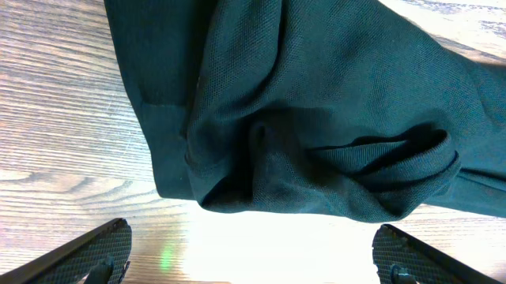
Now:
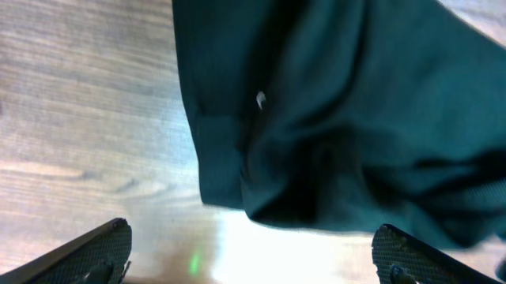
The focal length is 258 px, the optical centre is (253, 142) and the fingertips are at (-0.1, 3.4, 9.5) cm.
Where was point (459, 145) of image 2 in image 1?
[391, 121]
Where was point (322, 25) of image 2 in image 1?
[243, 4]
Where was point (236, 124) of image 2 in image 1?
[180, 113]
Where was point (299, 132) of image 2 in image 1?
[235, 114]
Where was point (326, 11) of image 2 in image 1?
out of view
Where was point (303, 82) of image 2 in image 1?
[229, 62]
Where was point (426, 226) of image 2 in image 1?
[363, 200]
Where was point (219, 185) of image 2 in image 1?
[170, 175]
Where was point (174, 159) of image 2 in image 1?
[127, 154]
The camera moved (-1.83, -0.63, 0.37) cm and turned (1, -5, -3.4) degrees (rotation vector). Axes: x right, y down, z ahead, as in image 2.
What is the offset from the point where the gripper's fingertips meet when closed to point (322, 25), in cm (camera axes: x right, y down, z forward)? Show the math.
In image 1: (243, 4)
Lens distortion: small
Without the rotation = (243, 4) rotated by (-1, 5, 3.4) degrees = (274, 10)
Disparity in x = 274 − 322 = -48 px
Pixels from centre = 274 − 253 = 21 px
Depth = (focal length × move right − pixels from centre × move ahead) ÷ disparity = (258 × (-1.83) − 21 × 0.37) ÷ (-48) = (-472.14 − 7.77) ÷ (-48) = -479.91 ÷ (-48) = 10.0 cm
Right of the camera = (x − centre x) × depth ÷ focal length = (322 − 253) × 10.0 ÷ 258 = 2.7 cm
Down from the camera = (y − centre y) × depth ÷ focal length = (25 − 142) × 10.0 ÷ 258 = -4.5 cm
From the fingertips = (right, down, depth) − fingertips = (2.7, -4.5, 10.0) − (-0.1, 3.4, 9.5) = (2.8, -7.9, 0.5) cm
Between the fingers? no
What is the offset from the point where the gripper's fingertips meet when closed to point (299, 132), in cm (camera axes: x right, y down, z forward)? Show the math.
In image 1: (235, 114)
Lens distortion: small
Without the rotation = (235, 114) rotated by (-1, 5, 3.4) degrees = (259, 118)
Disparity in x = 259 − 299 = -40 px
Pixels from centre = 259 − 253 = 6 px
Depth = (focal length × move right − pixels from centre × move ahead) ÷ disparity = (258 × (-1.83) − 6 × 0.37) ÷ (-40) = (-472.14 − 2.22) ÷ (-40) = -474.36 ÷ (-40) = 11.9 cm
Right of the camera = (x − centre x) × depth ÷ focal length = (299 − 253) × 11.9 ÷ 258 = 2.1 cm
Down from the camera = (y − centre y) × depth ÷ focal length = (132 − 142) × 11.9 ÷ 258 = -0.5 cm
From the fingertips = (right, down, depth) − fingertips = (2.1, -0.5, 11.9) − (-0.1, 3.4, 9.5) = (2.2, -3.9, 2.4) cm
Between the fingers? no
